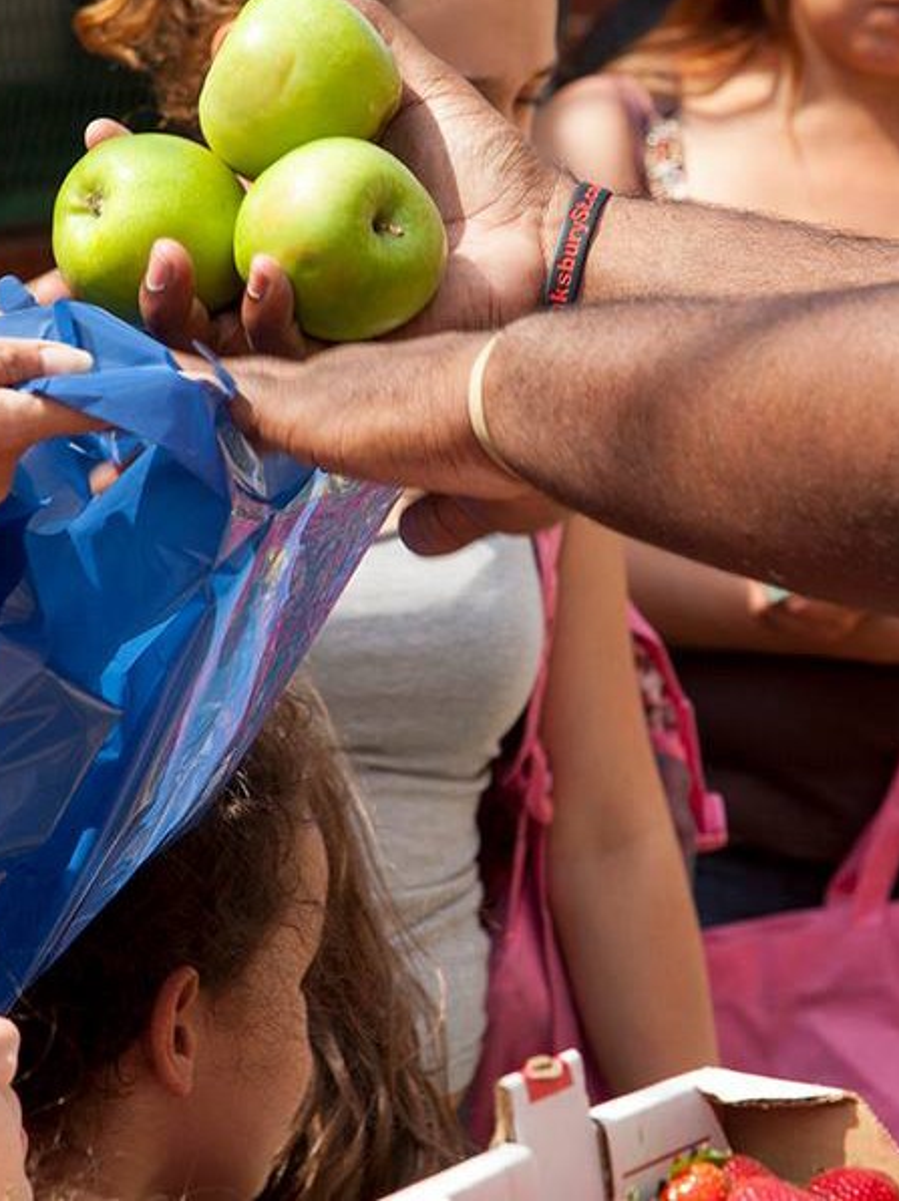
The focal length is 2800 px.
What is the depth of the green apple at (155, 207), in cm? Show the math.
Edge pixels: (50, 226), (236, 226)
Physical size ≈ 14.1 cm
Apparent size = 236 − 50 = 186 px
Depth = focal length × physical size ÷ apparent size = 2800 × 14.1 ÷ 186 = 212.3 cm
